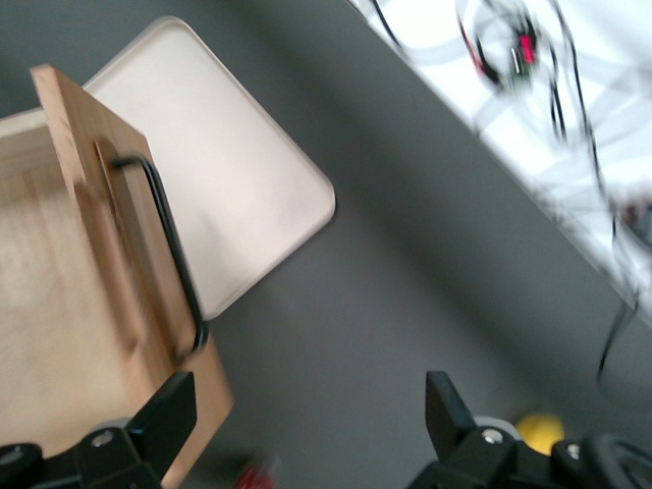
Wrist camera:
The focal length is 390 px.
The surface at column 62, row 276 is twenty-seven centimetres above the table.
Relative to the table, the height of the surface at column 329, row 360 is zero centimetres.
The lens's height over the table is fifty-eight centimetres.
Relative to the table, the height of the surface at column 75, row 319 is twenty-seven centimetres.
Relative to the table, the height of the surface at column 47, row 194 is twenty-seven centimetres.
